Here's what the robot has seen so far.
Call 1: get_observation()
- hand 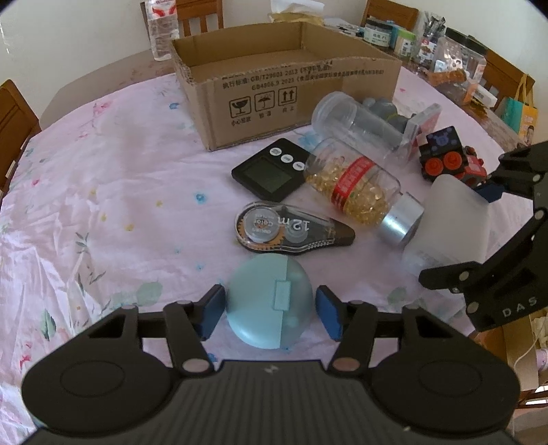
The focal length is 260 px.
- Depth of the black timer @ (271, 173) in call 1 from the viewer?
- Roughly 0.212 metres.
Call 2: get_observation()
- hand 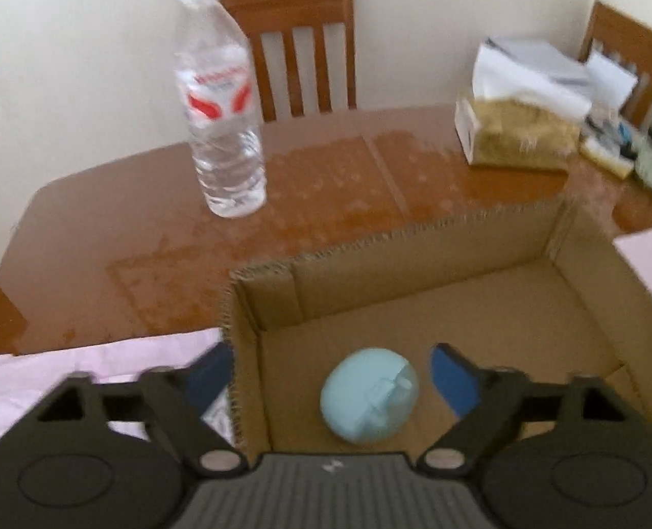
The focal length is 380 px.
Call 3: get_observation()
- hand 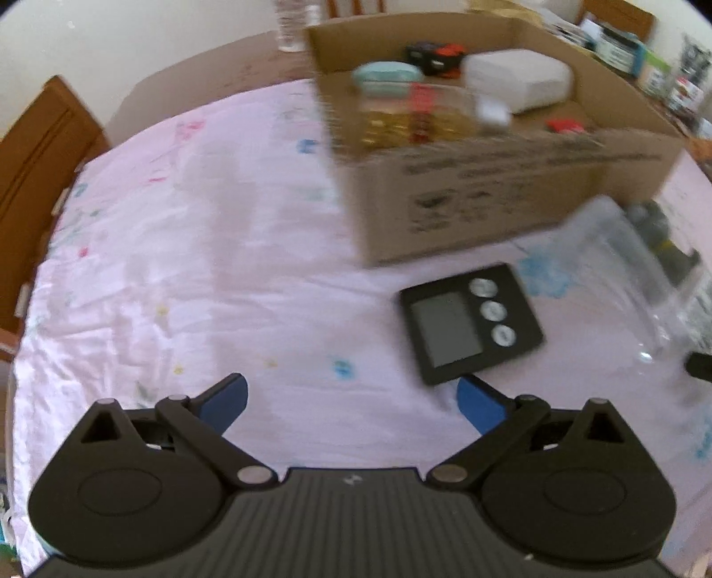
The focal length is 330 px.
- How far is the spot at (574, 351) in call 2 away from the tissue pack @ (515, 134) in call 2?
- 0.234 metres
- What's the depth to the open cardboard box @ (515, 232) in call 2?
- That's 0.249 metres.
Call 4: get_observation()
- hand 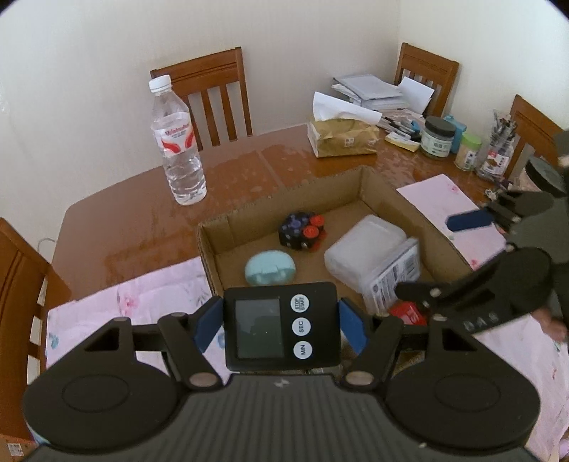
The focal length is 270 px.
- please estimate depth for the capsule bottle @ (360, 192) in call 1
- Close to 0.167 metres.
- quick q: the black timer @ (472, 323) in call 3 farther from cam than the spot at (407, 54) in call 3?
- No
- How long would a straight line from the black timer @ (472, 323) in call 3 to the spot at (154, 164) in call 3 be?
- Approximately 0.305 metres.
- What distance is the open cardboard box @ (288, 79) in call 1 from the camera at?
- About 0.203 metres.
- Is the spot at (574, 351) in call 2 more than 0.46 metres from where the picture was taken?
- No
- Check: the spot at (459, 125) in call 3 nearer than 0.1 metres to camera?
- No
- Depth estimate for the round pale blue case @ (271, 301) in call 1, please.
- It's about 0.136 metres away.
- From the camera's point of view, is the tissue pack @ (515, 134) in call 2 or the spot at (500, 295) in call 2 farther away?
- That would be the tissue pack @ (515, 134) in call 2.
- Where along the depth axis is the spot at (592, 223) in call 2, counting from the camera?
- About 0.218 metres.
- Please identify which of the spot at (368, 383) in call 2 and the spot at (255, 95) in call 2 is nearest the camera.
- The nearer one is the spot at (368, 383) in call 2.
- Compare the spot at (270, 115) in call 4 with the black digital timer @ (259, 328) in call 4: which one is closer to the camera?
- That would be the black digital timer @ (259, 328) in call 4.
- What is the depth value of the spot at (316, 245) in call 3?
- Roughly 0.193 metres from the viewpoint.
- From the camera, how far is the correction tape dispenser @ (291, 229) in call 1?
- Estimated at 0.180 metres.
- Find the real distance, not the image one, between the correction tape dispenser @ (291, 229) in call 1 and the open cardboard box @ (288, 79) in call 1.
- That's roughly 0.140 metres.
